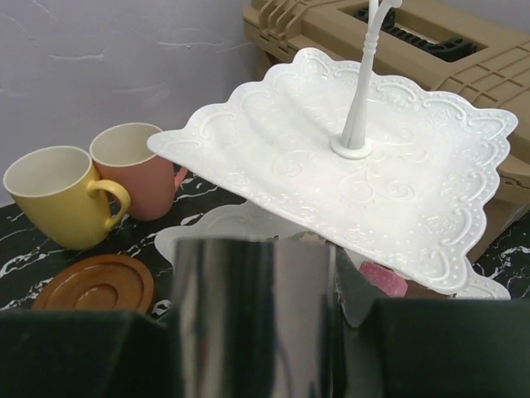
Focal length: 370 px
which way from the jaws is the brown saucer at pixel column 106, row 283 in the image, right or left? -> left
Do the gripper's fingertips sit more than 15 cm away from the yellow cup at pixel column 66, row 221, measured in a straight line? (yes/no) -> yes
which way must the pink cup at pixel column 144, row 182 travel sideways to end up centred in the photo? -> right
